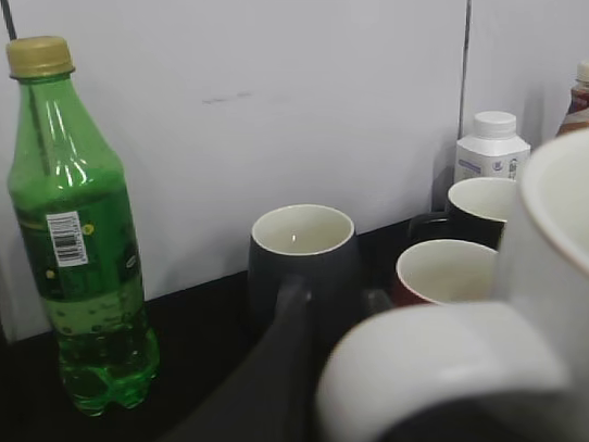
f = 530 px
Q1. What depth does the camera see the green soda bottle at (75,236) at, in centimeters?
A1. The camera is 29.8 centimeters from the green soda bottle at (75,236).

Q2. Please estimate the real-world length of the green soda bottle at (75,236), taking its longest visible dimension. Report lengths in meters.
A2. I'd say 0.226 meters.

